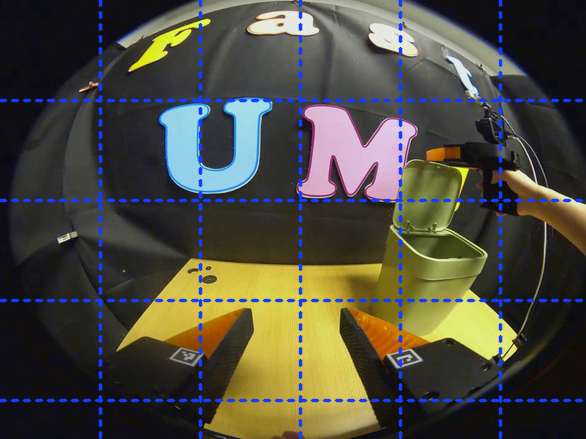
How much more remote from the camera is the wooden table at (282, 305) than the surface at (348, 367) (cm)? 22.1
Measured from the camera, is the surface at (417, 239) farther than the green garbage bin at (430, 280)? Yep
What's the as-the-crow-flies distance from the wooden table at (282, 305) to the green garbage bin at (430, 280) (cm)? 39.3
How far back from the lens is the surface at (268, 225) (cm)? 60.0
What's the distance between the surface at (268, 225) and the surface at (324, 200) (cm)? 19.2
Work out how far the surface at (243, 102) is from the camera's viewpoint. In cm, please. 40.4
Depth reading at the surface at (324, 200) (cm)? 55.3
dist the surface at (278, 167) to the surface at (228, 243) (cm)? 34.4
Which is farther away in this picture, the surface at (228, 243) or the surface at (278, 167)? surface at (228, 243)
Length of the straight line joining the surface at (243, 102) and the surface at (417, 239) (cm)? 60.4
